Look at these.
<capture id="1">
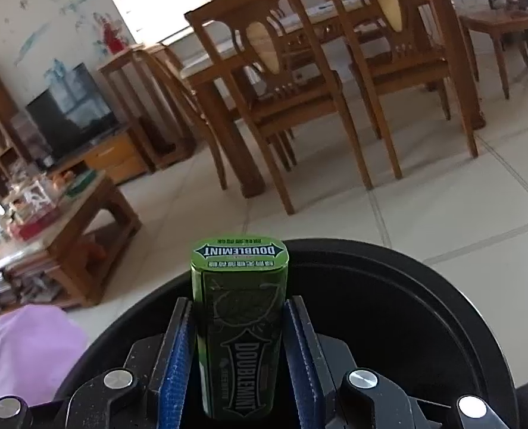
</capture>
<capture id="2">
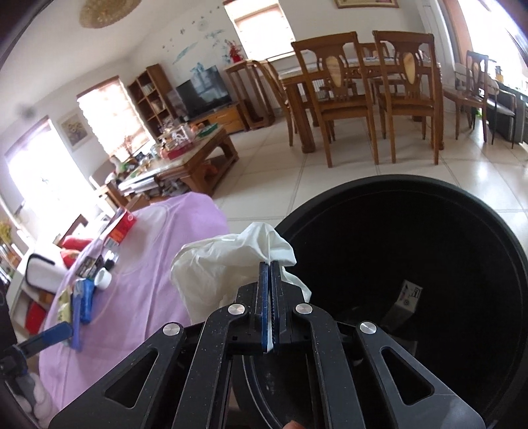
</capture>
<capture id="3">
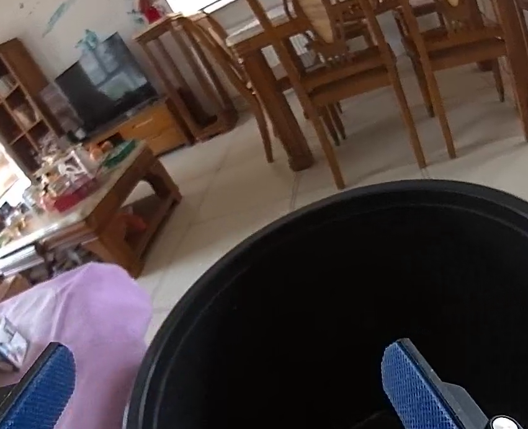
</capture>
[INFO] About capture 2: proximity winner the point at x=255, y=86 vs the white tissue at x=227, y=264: white tissue at x=227, y=264
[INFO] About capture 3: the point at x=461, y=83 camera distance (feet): 7
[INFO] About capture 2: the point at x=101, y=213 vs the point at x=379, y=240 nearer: point at x=379, y=240
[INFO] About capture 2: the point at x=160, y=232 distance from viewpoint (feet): 1
